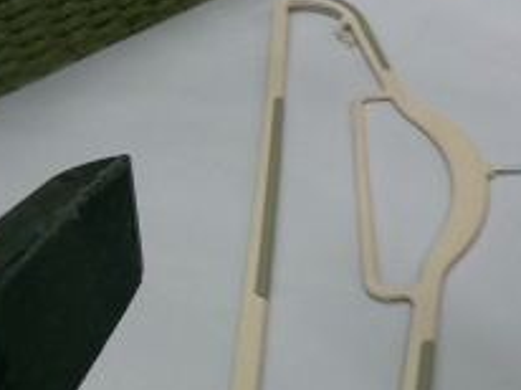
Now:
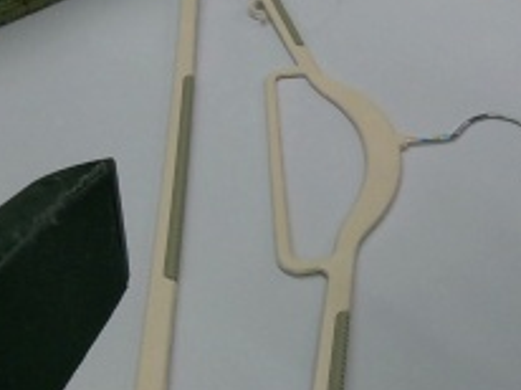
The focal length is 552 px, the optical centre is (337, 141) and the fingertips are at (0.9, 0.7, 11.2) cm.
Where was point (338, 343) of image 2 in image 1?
[423, 372]
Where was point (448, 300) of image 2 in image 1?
out of view
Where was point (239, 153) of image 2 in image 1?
[326, 175]
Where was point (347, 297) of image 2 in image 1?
[433, 326]
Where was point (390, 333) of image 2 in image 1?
[476, 364]
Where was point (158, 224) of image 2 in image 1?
[250, 242]
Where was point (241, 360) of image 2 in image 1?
[328, 382]
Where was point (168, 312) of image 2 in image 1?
[259, 329]
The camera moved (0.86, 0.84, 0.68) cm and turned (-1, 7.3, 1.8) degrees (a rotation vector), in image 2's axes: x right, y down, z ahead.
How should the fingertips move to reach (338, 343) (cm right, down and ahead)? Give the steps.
Same point in image 1: (423, 372)
Lens distortion: small
Without the rotation = (423, 372) rotated by (1, -7.3, -1.8) degrees = (359, 356)
Parallax in x = 359 − 338 = 21 px
Pixels from centre = 359 − 337 = 22 px
Depth = (focal length × move right − pixels from centre × move ahead) ÷ parallax = (552 × 0.86 − 22 × 0.68) ÷ 21 = (474.72 − 14.96) ÷ 21 = 459.76 ÷ 21 = 21.9 cm
Right of the camera = (x − centre x) × depth ÷ focal length = (338 − 337) × 21.9 ÷ 552 = 0.0 cm
Down from the camera = (y − centre y) × depth ÷ focal length = (343 − 141) × 21.9 ÷ 552 = 8.0 cm
From the fingertips = (right, down, depth) − fingertips = (0.0, 8.0, 21.9) − (0.9, 0.7, 11.2) = (-0.9, 7.3, 10.7) cm
Between the fingers? no
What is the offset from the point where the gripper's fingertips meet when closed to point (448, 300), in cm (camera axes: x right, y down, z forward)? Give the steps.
Same point in image 1: out of view, so can't triangulate
Estimated depth ≈ 23.9 cm
Right of the camera = (x − centre x) × depth ÷ focal length = (448 − 337) × 23.9 ÷ 552 = 4.8 cm
Down from the camera = (y − centre y) × depth ÷ focal length = (300 − 141) × 23.9 ÷ 552 = 6.9 cm
From the fingertips = (right, down, depth) − fingertips = (4.8, 6.9, 23.9) − (0.9, 0.7, 11.2) = (3.9, 6.2, 12.7) cm
Between the fingers? no
